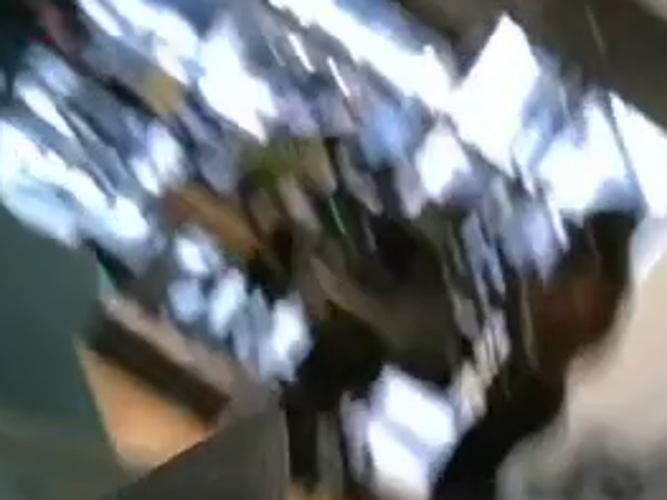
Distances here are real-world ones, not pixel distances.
[INFO] the spot at pixel column 13, row 407 to the spot at pixel column 462, row 44 dist: 2.9 m.
[INFO] the spot at pixel column 46, row 328 to the spot at pixel column 442, row 49 dist: 2.9 m.
[INFO] the spot at pixel column 84, row 475 to the spot at pixel column 632, row 11 dist: 3.3 m.
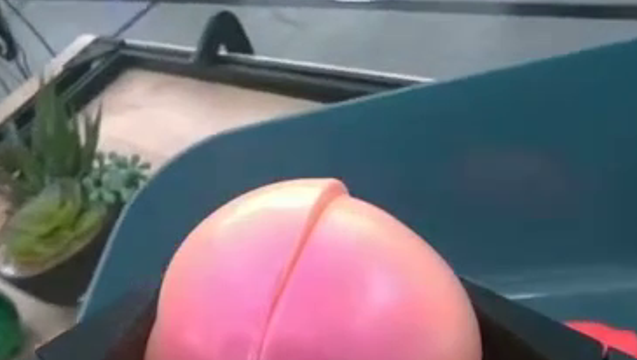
[INFO] the spot at pixel column 522, row 282 to the spot at pixel column 157, row 247 dist: 0.2 m.
[INFO] the spot at pixel column 503, row 79 to the spot at pixel column 35, row 23 dist: 4.1 m.
[INFO] the spot at pixel column 508, row 210 to the spot at pixel column 180, row 103 dist: 0.4 m.
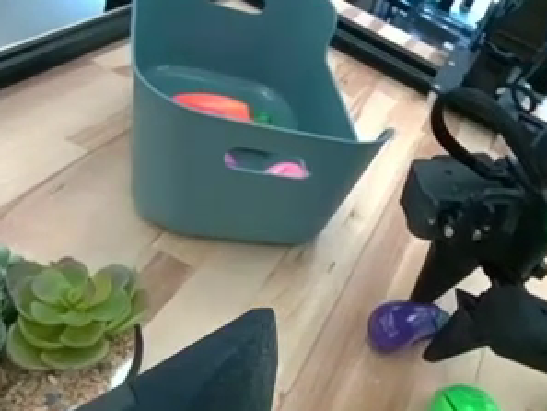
[INFO] the spot at pixel column 30, row 393 to the spot at pixel column 509, row 229 dist: 0.3 m.
[INFO] the spot at pixel column 153, row 179 to the spot at pixel column 280, row 34 dist: 0.3 m.
[INFO] the spot at pixel column 13, row 96 to the spot at pixel column 170, row 105 dist: 0.2 m.
